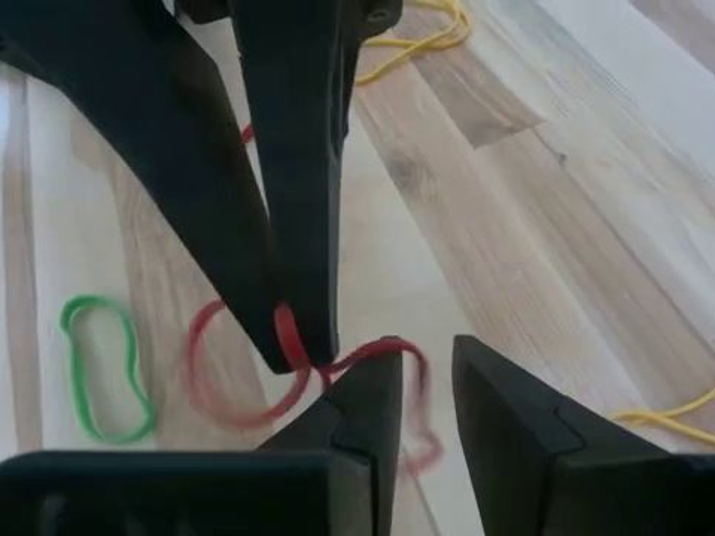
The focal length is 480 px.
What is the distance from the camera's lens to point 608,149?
0.743 ft

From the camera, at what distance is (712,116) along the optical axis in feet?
0.74

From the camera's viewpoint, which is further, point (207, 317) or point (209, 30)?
point (209, 30)

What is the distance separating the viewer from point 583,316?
0.19 meters

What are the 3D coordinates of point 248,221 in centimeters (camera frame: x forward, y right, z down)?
(7.9, -1.8, -0.8)

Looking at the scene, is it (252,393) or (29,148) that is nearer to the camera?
(252,393)

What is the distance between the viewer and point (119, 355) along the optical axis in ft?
0.70

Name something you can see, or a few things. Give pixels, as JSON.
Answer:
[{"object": "red rubber band", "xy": [349, 362]}]

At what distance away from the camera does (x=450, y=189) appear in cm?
22.9

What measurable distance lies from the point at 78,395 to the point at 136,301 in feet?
0.15

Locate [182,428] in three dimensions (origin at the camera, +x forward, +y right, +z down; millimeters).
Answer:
(193, -69, 63)

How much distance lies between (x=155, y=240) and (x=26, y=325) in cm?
6.8

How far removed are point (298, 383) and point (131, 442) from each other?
0.235ft

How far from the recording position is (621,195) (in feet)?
0.70

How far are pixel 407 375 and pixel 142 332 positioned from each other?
11.8 centimetres

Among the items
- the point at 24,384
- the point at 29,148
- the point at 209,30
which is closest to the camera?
the point at 24,384

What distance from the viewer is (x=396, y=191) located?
9.18 inches

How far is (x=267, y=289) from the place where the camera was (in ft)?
0.27
